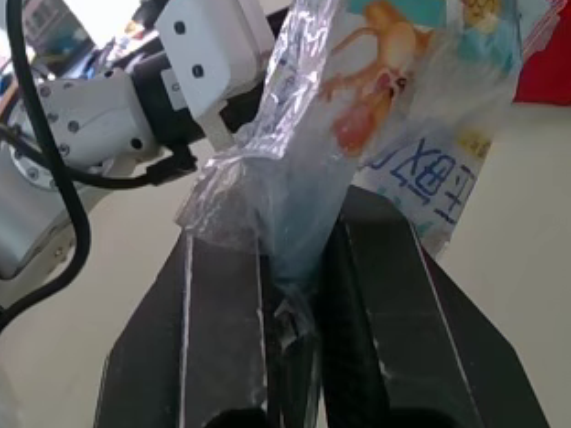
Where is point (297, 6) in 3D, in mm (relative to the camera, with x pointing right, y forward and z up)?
(1, 85, 25)

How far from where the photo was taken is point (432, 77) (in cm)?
9.0

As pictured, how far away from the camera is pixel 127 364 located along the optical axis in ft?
0.209

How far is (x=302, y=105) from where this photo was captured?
76 millimetres

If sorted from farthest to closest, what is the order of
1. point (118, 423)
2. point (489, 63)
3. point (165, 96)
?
point (165, 96) → point (489, 63) → point (118, 423)

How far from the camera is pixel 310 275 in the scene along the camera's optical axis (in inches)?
3.08

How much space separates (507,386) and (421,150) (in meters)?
0.041

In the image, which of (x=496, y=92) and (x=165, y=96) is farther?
(x=165, y=96)

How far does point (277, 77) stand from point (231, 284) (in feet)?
0.086

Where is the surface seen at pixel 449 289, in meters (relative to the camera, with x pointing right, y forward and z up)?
(0.016, 0.072, -0.007)

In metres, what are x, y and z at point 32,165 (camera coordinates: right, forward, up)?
(-0.111, 0.304, 0.021)

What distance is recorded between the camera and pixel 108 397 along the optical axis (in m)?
0.062

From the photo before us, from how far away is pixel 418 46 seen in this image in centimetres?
8.2

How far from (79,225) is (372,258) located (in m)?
0.258

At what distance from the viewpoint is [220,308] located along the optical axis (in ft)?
0.217

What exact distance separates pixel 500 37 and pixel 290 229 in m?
0.044

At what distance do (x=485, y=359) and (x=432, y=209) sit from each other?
0.042 metres

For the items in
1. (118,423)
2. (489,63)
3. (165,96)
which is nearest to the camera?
(118,423)

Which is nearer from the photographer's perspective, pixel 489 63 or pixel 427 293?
pixel 427 293

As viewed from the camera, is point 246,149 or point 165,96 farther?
point 165,96

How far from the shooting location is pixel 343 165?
76 mm

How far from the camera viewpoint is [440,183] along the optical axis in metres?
0.104
